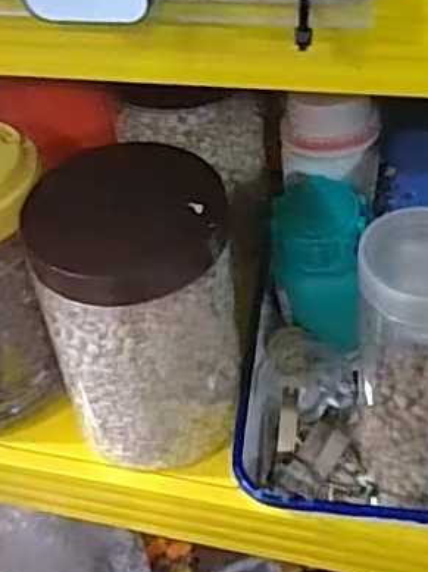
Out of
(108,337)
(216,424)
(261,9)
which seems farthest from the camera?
(216,424)

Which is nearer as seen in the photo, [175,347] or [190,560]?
[175,347]

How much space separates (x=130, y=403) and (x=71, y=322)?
5.0 centimetres

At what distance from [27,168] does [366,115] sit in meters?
0.204

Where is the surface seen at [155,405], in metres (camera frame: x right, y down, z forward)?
(-0.029, 0.058, 0.419)

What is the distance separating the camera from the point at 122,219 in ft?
1.246

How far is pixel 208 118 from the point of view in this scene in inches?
20.09

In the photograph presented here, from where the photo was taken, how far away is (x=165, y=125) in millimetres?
515

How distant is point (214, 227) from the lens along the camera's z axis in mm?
384

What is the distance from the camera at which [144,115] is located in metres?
0.518

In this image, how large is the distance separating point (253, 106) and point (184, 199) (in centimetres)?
16.6

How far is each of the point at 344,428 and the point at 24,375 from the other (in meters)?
0.181

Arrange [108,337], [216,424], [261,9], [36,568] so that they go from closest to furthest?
[261,9] < [108,337] < [216,424] < [36,568]

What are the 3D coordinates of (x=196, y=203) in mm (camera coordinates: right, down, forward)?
(-8, -38, 378)

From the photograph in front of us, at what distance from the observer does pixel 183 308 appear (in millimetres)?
383

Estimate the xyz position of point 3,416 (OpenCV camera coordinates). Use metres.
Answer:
(-0.121, 0.075, 0.486)

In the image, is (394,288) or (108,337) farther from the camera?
(108,337)

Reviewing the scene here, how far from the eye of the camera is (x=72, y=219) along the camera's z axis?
0.382 m

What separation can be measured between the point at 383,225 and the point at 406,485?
150mm

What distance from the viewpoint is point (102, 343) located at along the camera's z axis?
39.2 cm

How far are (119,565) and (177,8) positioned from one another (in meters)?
0.601

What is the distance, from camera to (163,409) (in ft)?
1.389

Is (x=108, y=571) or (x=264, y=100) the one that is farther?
(x=108, y=571)
